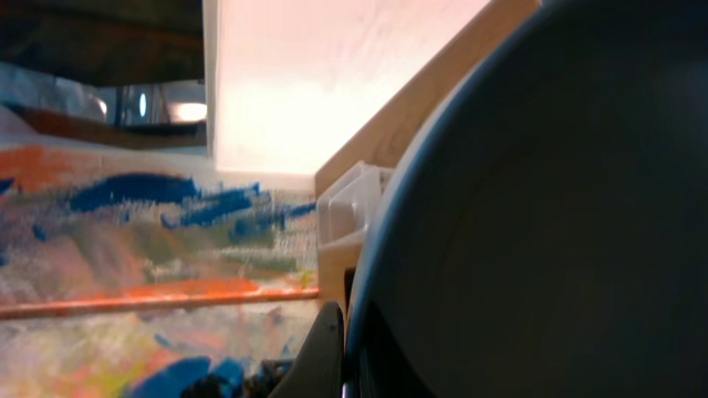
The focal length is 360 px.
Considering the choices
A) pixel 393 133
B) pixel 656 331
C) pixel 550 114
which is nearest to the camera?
pixel 550 114

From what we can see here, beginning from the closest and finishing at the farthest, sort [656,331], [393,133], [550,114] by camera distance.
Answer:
[550,114] < [656,331] < [393,133]

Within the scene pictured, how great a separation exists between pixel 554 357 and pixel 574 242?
4.4cm

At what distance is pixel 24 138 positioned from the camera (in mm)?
1048

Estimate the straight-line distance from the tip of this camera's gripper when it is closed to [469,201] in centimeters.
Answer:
5.9

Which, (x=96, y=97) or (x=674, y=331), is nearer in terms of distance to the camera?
(x=674, y=331)

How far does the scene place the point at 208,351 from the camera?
111.7 centimetres

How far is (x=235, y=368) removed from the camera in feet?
3.722

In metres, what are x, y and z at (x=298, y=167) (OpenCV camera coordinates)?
(-0.182, -0.103, 1.245)

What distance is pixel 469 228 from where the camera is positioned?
0.404 feet

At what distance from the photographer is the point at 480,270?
4.95 inches

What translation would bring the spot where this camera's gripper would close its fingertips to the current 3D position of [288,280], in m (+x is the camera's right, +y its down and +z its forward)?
(-0.217, 0.253, 1.152)

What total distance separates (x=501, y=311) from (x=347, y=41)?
0.538 meters

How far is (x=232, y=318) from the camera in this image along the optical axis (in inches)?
45.63

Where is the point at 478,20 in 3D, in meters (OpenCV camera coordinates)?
(0.185, -0.257, 0.517)

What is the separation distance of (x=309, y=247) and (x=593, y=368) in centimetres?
118.5

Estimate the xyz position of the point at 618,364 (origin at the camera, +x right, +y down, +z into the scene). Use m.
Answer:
(0.107, 0.066, 0.141)

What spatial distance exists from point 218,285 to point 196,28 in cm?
94.0

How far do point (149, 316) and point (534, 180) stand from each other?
1.222 metres

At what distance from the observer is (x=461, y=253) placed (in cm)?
12.3

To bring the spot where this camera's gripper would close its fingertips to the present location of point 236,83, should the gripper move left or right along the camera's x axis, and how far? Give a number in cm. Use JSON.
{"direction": "left", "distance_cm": 22.0}

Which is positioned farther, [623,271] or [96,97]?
[96,97]

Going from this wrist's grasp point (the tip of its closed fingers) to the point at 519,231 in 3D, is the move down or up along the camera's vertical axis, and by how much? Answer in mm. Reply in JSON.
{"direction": "up", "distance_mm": 22}

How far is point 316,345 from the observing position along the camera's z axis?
0.073 metres

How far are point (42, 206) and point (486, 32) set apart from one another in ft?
4.050

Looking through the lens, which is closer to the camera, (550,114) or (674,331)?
(550,114)

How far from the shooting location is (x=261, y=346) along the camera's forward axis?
117.5 centimetres
